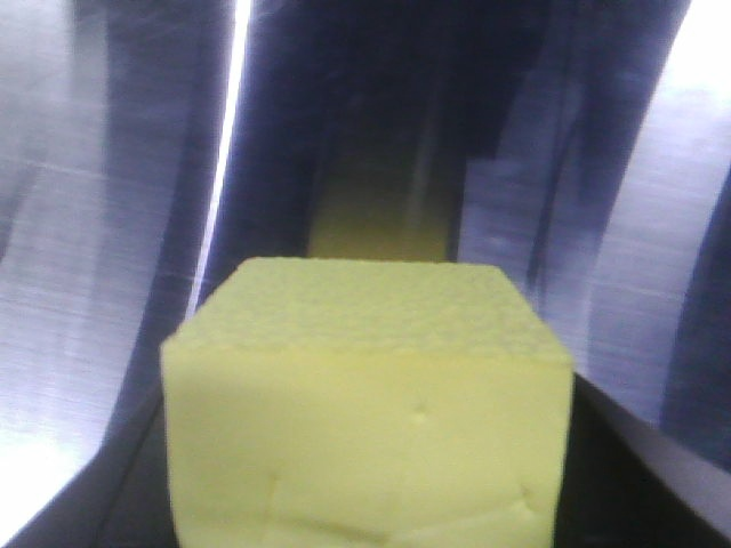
The front-to-back separation from the spot at <435, 356> back to the spot at <249, 200> is 3.7 in.
In this photo, of the spot at <398, 139> and the spot at <473, 346>, the more distant one is the spot at <398, 139>.
The nearer to the camera, of the spot at <419, 185> and the spot at <475, 304>, is the spot at <475, 304>.
